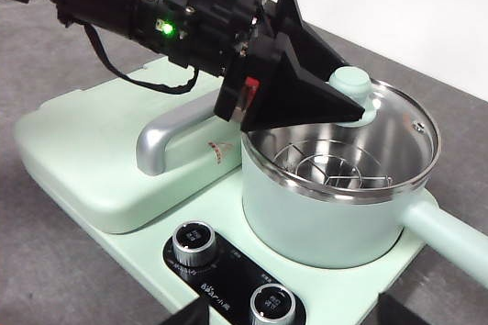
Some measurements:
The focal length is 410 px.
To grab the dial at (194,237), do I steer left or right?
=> left
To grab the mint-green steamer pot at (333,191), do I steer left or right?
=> right
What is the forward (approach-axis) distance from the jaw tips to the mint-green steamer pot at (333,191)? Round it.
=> 6 inches
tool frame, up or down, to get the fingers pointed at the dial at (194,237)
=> down
